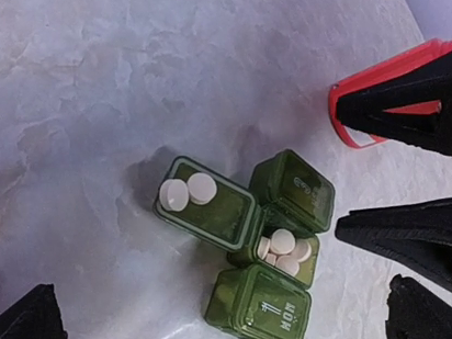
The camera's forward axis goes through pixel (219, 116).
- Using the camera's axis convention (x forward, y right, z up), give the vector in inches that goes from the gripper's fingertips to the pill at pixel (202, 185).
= (2.3, -0.3, 0.9)
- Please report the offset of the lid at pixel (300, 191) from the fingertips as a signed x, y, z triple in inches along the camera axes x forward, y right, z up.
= (3.2, 1.4, 0.6)
